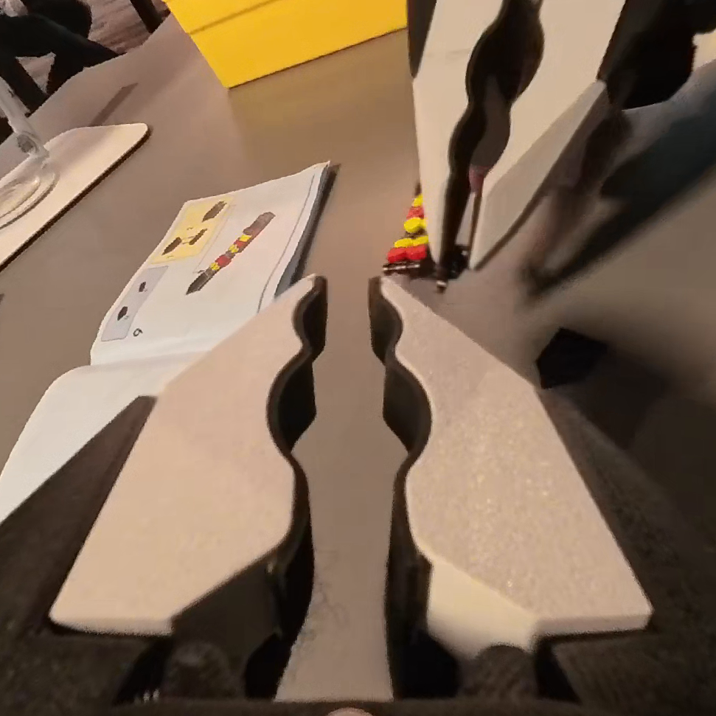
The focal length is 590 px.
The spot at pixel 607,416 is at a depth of 17.7 cm.
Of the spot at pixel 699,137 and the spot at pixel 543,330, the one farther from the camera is the spot at pixel 699,137.
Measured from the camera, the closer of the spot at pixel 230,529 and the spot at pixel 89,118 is the spot at pixel 230,529.
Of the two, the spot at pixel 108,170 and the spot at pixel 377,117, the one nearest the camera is the spot at pixel 377,117.
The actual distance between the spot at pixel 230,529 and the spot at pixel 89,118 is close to 63.5 cm.
